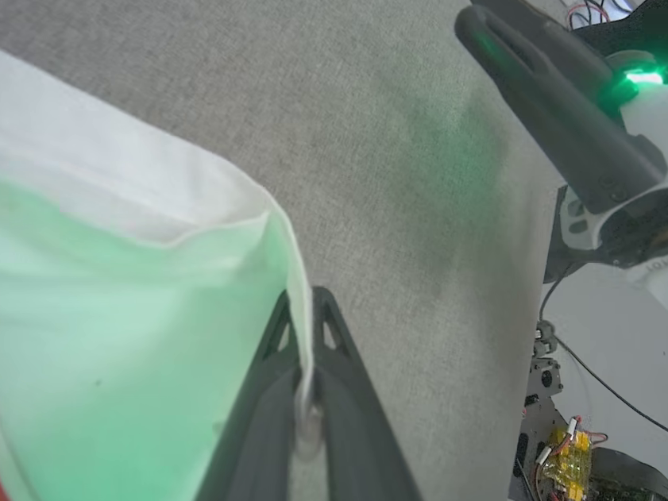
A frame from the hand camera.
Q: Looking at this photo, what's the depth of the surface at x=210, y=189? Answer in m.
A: 0.146 m.
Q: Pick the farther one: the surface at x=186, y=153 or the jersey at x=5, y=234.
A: The surface at x=186, y=153.
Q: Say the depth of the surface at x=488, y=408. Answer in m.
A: 0.237 m.
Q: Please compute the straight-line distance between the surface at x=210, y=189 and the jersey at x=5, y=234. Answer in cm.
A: 6.5 cm.
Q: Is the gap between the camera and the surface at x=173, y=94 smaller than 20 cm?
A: Yep.
